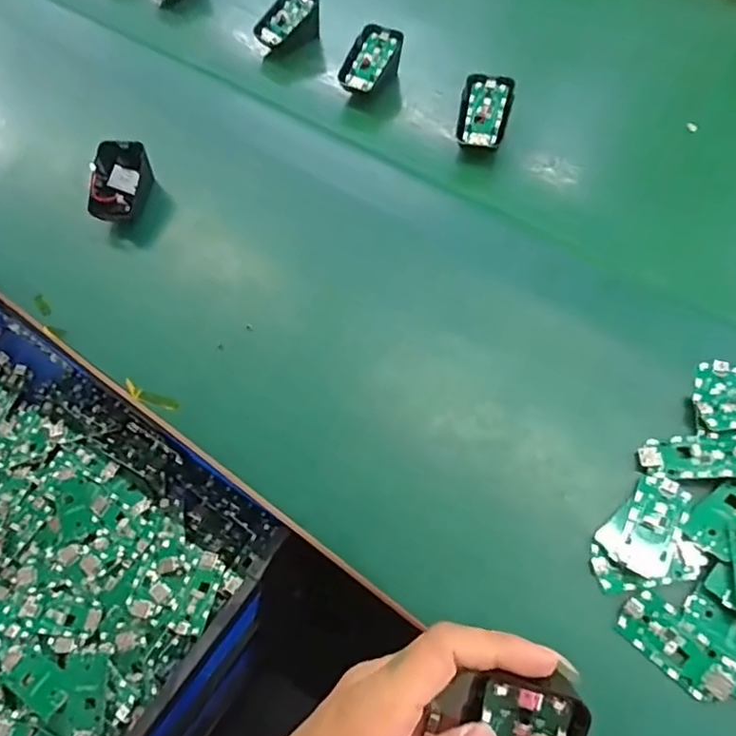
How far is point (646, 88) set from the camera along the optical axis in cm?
92.5

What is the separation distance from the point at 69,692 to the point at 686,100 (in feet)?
3.411

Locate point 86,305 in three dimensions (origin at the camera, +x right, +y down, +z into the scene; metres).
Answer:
(-0.236, -0.052, 0.490)

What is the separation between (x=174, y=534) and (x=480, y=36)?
0.922 meters

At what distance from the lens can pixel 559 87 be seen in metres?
1.004

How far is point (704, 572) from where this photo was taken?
359mm

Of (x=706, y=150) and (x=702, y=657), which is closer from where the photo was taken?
(x=702, y=657)

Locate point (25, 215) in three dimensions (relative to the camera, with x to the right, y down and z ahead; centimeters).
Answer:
(-31.2, -13.9, 53.4)

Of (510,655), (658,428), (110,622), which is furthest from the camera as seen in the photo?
(110,622)

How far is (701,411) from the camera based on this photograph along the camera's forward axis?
1.305ft

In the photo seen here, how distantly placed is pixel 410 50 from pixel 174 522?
88.6 cm

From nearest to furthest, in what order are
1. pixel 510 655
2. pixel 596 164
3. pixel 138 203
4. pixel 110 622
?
pixel 510 655, pixel 110 622, pixel 138 203, pixel 596 164

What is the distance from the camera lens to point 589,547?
374 millimetres

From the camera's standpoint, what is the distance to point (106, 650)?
1.489 feet

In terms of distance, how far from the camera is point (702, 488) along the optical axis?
1.245 feet

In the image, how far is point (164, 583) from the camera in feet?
1.561

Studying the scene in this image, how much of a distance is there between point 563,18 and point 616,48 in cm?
9.6

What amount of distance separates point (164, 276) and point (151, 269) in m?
0.018

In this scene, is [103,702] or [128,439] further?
[128,439]

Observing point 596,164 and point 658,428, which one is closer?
point 658,428

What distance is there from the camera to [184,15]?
0.710 meters

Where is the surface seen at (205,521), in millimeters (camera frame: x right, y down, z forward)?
(-141, 133, 507)

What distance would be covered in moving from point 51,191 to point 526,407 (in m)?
0.465
